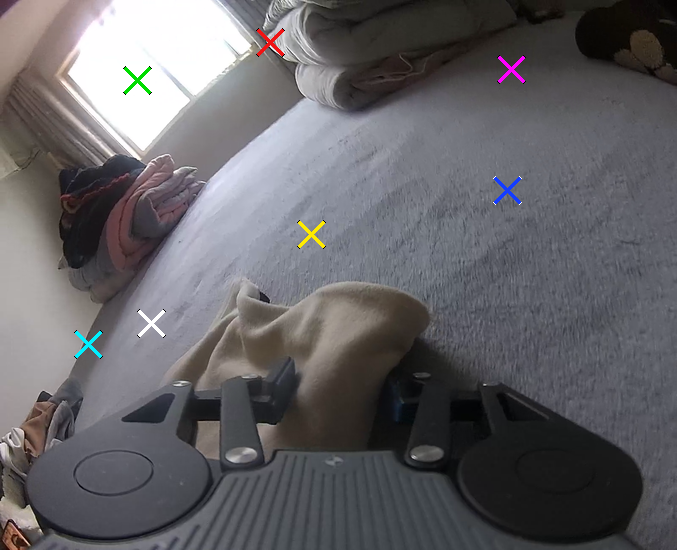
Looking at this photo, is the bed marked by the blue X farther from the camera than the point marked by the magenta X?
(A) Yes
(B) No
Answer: (B) No
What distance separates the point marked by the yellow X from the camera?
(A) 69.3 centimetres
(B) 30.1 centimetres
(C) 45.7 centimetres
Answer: (B) 30.1 centimetres
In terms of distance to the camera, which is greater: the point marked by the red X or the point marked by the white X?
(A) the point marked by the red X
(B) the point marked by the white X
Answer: (A) the point marked by the red X
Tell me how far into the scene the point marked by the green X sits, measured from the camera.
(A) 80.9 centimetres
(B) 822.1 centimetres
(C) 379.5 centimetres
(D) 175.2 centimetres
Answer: (D) 175.2 centimetres
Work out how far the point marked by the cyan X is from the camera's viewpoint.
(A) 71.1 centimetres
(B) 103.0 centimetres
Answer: (B) 103.0 centimetres
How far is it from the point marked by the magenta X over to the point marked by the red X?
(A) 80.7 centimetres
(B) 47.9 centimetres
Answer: (A) 80.7 centimetres
